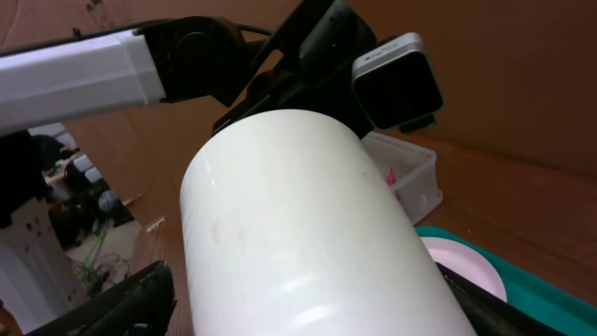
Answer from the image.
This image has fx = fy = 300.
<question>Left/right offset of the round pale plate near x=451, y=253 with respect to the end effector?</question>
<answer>right: 8.8 in</answer>
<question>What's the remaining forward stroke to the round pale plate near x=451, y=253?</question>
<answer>around 10.8 in</answer>
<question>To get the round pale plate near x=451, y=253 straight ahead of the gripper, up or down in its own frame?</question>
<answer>down</answer>
